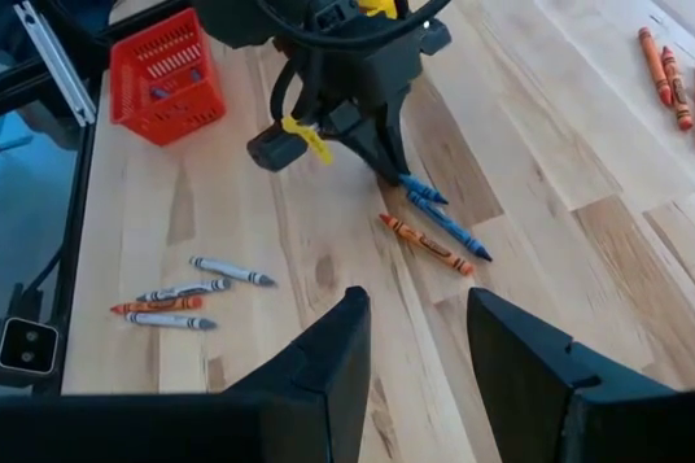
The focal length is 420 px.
> If this image were projected onto a thin screen and watched from behind the screen, would the orange-red crayon at column 412, row 237 appear to the right or left of the grey crayon at column 212, row 285?
left
> Which piece, left or right, would the blue-grey crayon at column 447, row 225 land in if the picture were sliced top to bottom at a point between the grey crayon at column 212, row 285 and the blue-grey crayon at column 447, row 225?
right
